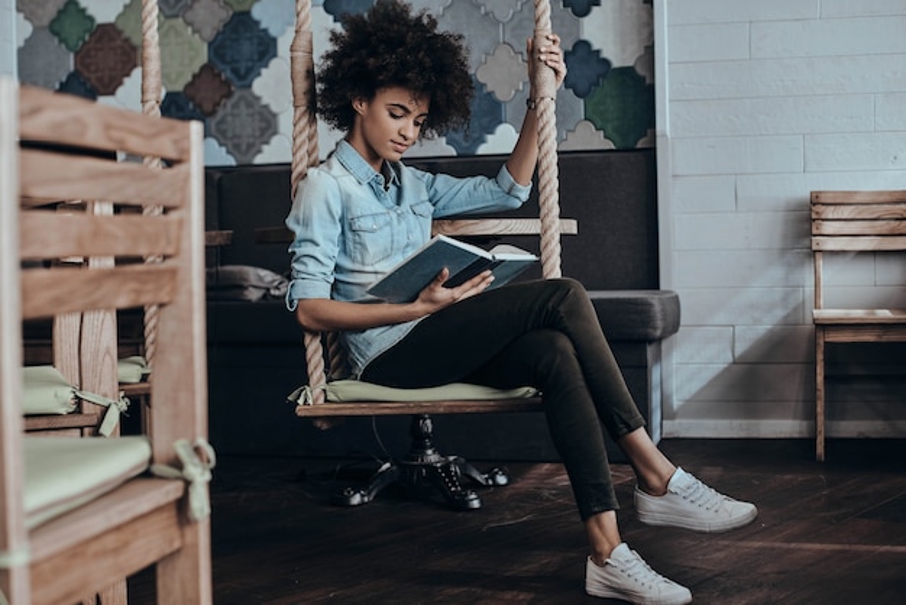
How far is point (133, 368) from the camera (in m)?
2.281
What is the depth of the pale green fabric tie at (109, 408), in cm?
176.2
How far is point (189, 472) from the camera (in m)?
1.227
